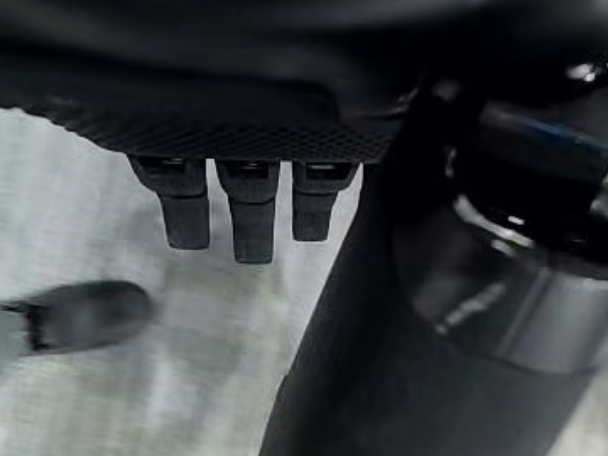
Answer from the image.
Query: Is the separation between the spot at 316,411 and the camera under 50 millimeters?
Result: no
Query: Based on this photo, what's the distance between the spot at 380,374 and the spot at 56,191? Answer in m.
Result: Close to 0.584 meters.
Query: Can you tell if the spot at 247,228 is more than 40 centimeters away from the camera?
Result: no
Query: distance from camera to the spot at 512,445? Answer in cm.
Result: It's roughly 5.9 centimeters from the lens.
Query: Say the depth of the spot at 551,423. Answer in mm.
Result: Depth: 61 millimeters.
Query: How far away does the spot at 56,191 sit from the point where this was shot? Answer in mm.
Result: I'd estimate 573 millimeters.
